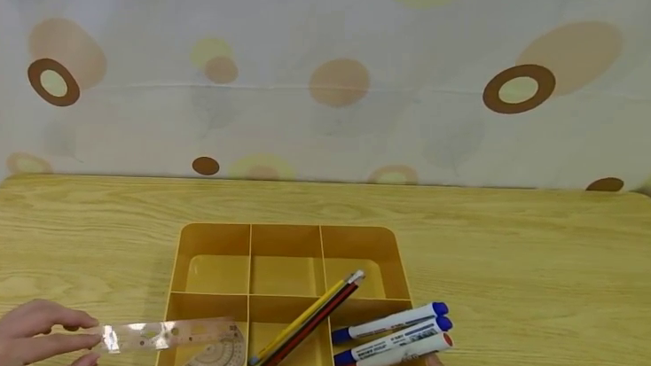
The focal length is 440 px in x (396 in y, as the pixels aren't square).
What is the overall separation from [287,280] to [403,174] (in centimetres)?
27.3

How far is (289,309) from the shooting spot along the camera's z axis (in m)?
0.53

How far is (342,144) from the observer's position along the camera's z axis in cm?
66.4

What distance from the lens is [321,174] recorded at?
0.70 meters

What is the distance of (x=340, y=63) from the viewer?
0.56 m

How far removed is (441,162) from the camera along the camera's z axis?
27.56 inches

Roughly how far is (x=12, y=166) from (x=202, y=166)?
1.035 feet

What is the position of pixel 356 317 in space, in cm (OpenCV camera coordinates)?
(3.2, 16.0, 48.4)

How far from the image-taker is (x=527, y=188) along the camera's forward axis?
74.6 cm

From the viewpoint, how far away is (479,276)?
60.3 cm

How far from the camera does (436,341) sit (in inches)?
16.80

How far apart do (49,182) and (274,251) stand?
1.317 feet

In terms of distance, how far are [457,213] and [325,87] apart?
277 millimetres

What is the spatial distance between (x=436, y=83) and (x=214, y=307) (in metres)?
0.41

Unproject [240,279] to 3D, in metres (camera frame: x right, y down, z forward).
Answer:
(-0.108, 0.138, 0.554)

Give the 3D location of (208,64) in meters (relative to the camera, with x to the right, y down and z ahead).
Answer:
(-0.145, -0.166, 0.542)

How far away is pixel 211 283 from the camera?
54.3 cm

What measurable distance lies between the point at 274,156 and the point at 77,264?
33.5 centimetres
